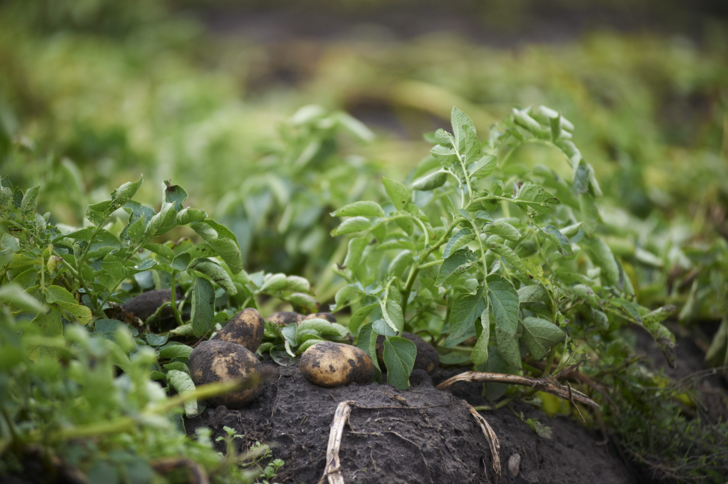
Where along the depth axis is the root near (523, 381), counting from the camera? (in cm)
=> 68
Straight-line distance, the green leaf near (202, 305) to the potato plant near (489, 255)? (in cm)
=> 32
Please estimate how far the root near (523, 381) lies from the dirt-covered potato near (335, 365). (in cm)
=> 20
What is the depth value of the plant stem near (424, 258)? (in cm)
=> 69
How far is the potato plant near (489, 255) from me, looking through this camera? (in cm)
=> 72
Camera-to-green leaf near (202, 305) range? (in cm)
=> 69
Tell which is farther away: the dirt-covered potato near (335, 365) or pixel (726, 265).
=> pixel (726, 265)
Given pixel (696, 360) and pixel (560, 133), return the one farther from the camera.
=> pixel (696, 360)
